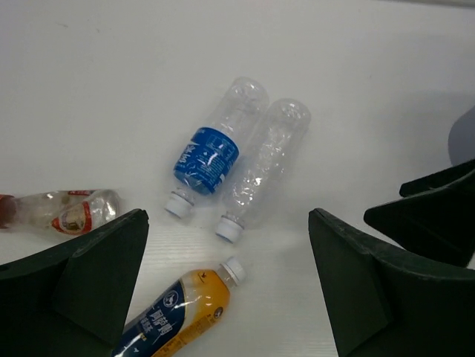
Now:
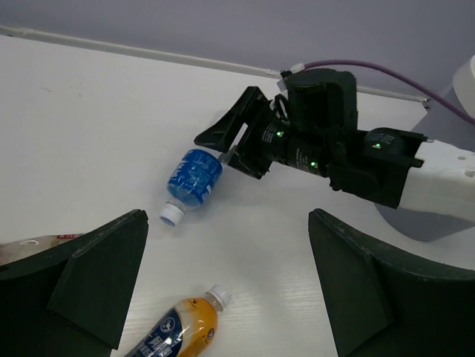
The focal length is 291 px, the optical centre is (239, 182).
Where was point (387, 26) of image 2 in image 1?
out of view
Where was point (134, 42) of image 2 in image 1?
out of view
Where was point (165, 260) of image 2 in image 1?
[181, 223]
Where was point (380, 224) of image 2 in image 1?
hidden
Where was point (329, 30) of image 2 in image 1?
out of view
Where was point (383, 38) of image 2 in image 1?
out of view
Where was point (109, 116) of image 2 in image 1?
[128, 55]
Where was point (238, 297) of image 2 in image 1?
[260, 269]
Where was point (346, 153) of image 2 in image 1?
moved
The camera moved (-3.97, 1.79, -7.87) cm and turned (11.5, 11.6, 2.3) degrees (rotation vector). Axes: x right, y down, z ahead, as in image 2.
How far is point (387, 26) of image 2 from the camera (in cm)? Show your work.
In image 1: out of view, so can't triangulate
Depth ≈ 68.9 cm
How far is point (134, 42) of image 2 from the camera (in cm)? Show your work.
In image 1: out of view, so can't triangulate
Depth ≈ 65.1 cm
